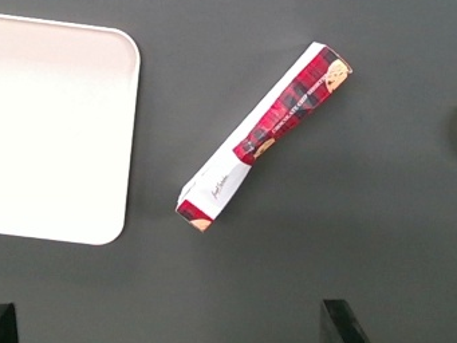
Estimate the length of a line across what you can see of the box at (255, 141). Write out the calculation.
Physical size ≈ 23.9 cm
Edges: (186, 220), (335, 53)
Size in the image = √((335 - 186)² + (220 - 53)²) = 224 px
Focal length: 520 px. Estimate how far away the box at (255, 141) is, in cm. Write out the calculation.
Depth = focal length · physical size / size in the image = 520 · 23.9 / 224 = 55.5 cm
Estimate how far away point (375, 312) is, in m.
0.656
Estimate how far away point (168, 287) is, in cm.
63.9
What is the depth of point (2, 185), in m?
0.610
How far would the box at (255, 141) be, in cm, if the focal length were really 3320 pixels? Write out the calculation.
Depth = focal length · physical size / size in the image = 3320 · 23.9 / 224 = 354.2 cm
